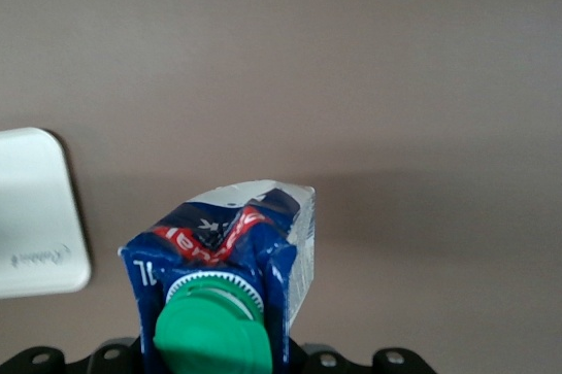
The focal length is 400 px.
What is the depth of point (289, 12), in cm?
43.8
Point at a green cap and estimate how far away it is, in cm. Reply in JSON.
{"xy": [212, 337], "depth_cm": 11.1}
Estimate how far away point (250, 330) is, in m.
0.109
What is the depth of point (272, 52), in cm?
44.9
